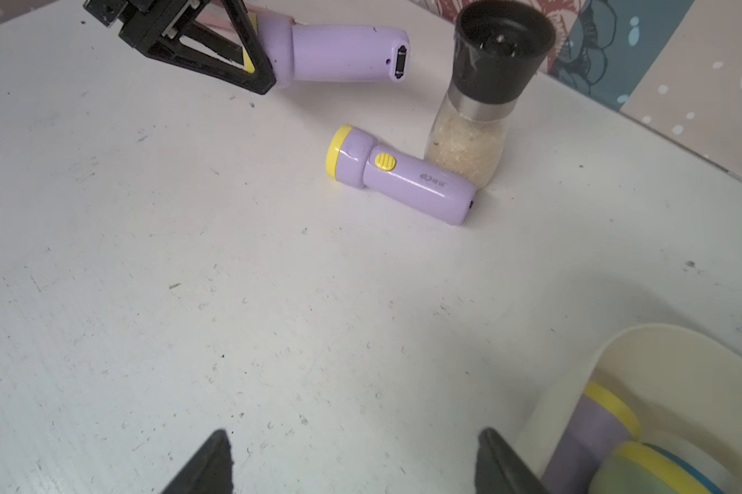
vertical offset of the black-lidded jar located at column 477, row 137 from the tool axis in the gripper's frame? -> Up 2.3 cm.
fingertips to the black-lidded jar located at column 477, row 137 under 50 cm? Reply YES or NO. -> YES.
